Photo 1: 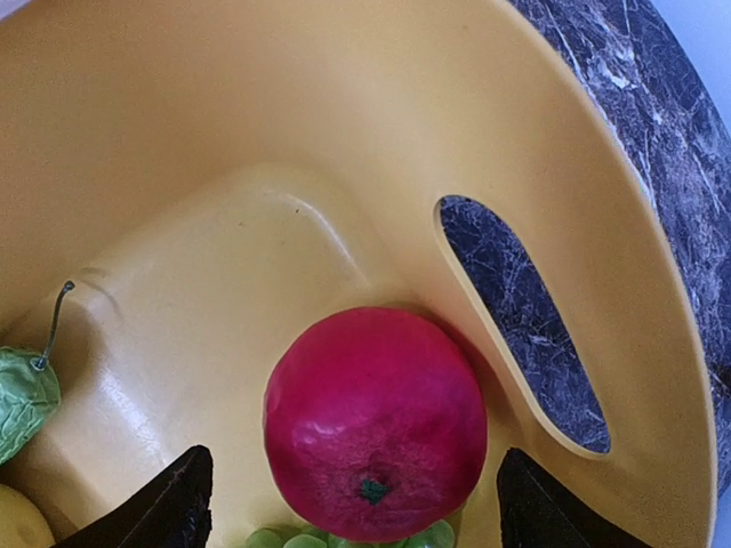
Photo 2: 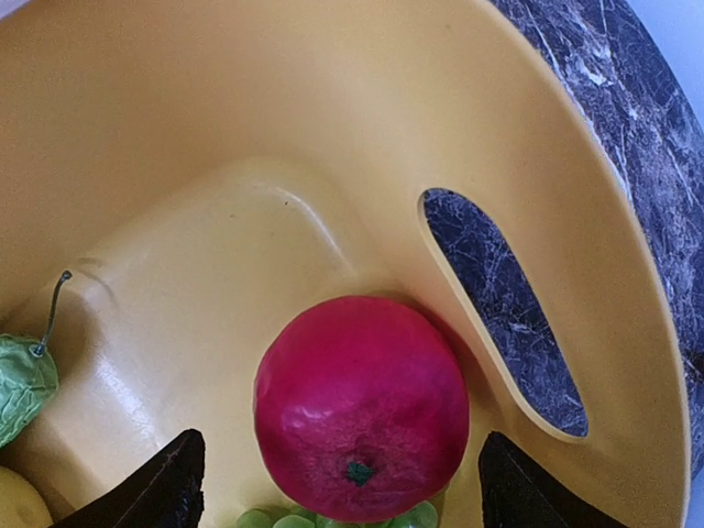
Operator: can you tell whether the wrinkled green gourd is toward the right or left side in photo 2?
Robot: left
